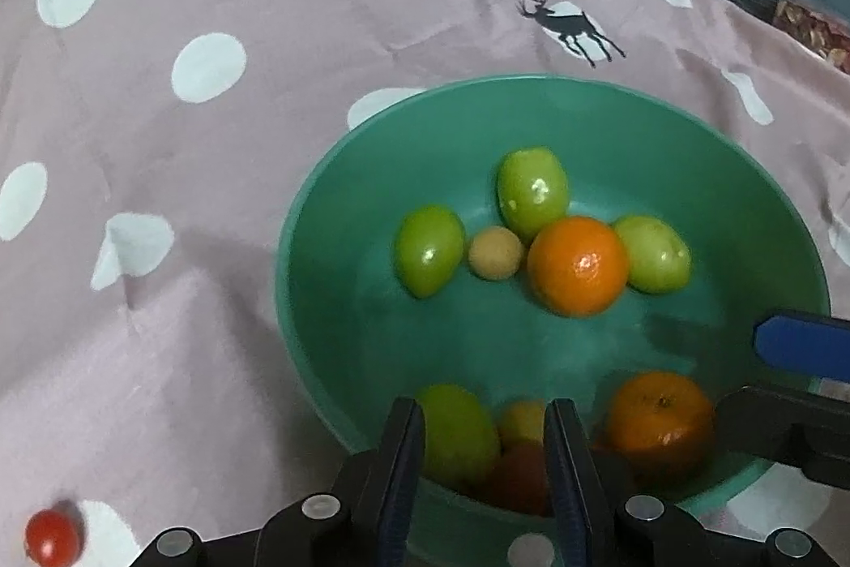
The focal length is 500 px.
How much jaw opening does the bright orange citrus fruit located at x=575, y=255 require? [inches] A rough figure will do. 2 in.
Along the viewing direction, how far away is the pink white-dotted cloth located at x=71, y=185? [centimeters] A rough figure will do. 28 cm.
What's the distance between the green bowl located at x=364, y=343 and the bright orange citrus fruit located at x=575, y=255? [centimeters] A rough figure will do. 10 cm.
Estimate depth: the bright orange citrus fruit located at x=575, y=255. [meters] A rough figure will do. 0.21 m.
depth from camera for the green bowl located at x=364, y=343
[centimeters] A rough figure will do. 21 cm.
